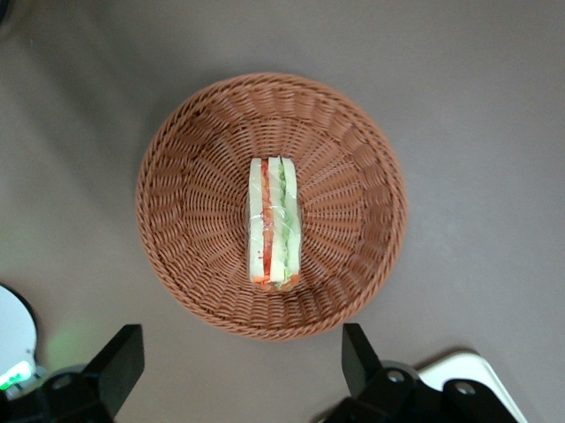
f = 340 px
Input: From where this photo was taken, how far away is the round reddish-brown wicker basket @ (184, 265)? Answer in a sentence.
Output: Seen from the camera, the round reddish-brown wicker basket @ (184, 265) lies at a depth of 41.5 centimetres.
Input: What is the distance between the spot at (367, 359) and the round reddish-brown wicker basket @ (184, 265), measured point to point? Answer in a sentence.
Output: The straight-line distance between the spot at (367, 359) and the round reddish-brown wicker basket @ (184, 265) is 33.5 centimetres.
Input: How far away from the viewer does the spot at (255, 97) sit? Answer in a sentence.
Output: The estimated depth of the spot at (255, 97) from the camera is 35.6 centimetres.
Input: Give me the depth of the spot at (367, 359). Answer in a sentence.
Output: By my estimate, the spot at (367, 359) is 11.6 centimetres from the camera.
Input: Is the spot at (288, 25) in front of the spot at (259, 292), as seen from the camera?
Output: yep
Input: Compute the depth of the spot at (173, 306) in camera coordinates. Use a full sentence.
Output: The distance between the camera and the spot at (173, 306) comes out to 46.2 centimetres.
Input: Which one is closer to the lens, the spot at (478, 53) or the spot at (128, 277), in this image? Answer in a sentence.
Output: Weighing the spot at (478, 53) against the spot at (128, 277) for camera distance, the nearer is the spot at (478, 53).
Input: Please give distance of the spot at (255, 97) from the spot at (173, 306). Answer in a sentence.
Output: The 3D distance between the spot at (255, 97) and the spot at (173, 306) comes to 29.4 centimetres.
